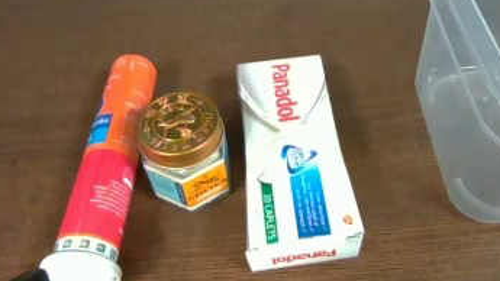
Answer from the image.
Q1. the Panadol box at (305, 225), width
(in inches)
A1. It's about 1.8 in across.

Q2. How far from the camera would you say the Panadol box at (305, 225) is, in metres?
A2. I'd estimate 0.208 m.

